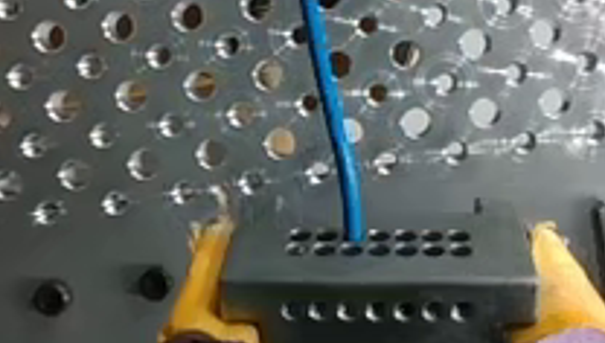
The black connector at pixel 379,268 is at a depth of 11.2 cm.
The surface at 423,79 lies at roughly 24.7 cm from the camera.
The distance between the lens and the surface at 164,207 is 25.8 cm.
From the lens, the surface at 141,56 is about 25.3 cm away.
Between the surface at 446,239 and the surface at 170,103, the greater distance from the camera belongs to the surface at 170,103.
distance from the surface at 143,74 to the black connector at pixel 379,268 is roughly 15.7 cm
The surface at 143,74 lies at roughly 25.3 cm from the camera.
The depth at the surface at 545,114 is 24.6 cm.
